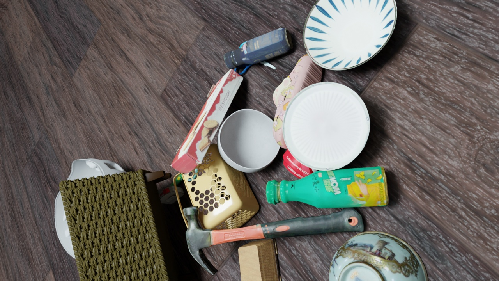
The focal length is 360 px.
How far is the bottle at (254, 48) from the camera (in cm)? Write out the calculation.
Opposite edges: (224, 63), (290, 38)
Actual size parallel to the image plane: about 16.0 cm
Size in pixels = sqrt((290 - 224)^2 + (63 - 38)^2) = 71 px
Depth = focal length * actual size / size in pixels = 360 * 16.0 / 71 = 81.1 cm
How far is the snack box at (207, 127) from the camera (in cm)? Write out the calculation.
Opposite edges: (233, 69), (181, 172)
Actual size parallel to the image plane: about 25.2 cm
Size in pixels = sqrt((233 - 181)^2 + (172 - 69)^2) = 115 px
Depth = focal length * actual size / size in pixels = 360 * 25.2 / 115 = 78.9 cm
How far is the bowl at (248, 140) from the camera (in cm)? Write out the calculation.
Opposite edges: (248, 108), (248, 172)
Actual size parallel to the image plane: about 13.8 cm
Size in pixels = 172 - 108 = 64 px
Depth = focal length * actual size / size in pixels = 360 * 13.8 / 64 = 77.6 cm
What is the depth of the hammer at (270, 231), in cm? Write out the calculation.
Opposite edges: (187, 227), (363, 230)
Actual size parallel to the image plane: about 33.1 cm
Size in pixels = sqrt((363 - 187)^2 + (230 - 227)^2) = 176 px
Depth = focal length * actual size / size in pixels = 360 * 33.1 / 176 = 67.7 cm
